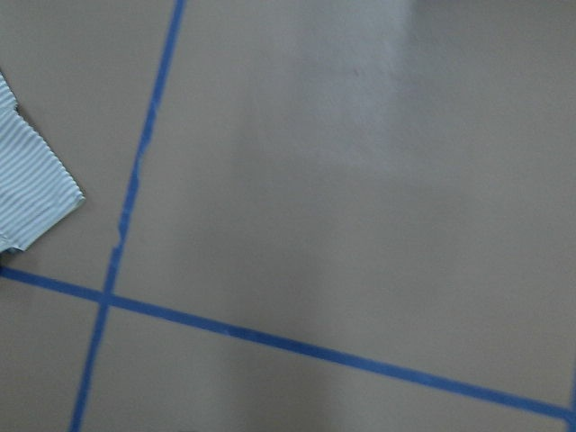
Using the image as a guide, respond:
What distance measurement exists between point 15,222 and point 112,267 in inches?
4.04

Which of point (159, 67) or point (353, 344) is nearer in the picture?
point (353, 344)

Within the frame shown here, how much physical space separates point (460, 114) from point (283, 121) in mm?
156

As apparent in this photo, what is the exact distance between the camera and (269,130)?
1.233 ft

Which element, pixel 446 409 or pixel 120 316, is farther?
pixel 120 316

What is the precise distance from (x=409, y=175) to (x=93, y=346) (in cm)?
31.8

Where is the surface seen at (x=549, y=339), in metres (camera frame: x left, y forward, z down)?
(-0.216, 0.344, 0.104)

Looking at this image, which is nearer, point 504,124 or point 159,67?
point 504,124

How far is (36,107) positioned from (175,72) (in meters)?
0.139

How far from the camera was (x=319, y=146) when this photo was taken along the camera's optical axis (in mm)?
371

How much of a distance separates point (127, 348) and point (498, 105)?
1.277 ft

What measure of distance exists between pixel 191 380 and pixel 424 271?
22.2 centimetres

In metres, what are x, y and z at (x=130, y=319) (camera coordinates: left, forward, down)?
(0.140, 0.369, 0.093)

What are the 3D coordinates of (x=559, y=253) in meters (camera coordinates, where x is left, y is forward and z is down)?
(-0.227, 0.349, 0.033)

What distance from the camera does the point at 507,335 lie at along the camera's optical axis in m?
0.346

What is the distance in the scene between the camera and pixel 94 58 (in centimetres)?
39.5

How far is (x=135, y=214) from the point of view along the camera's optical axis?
1.240 ft

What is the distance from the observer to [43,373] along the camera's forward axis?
14.56 inches

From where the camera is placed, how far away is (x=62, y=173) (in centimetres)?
38.6

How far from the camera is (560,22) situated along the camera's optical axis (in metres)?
0.367

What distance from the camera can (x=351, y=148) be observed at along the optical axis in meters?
0.369
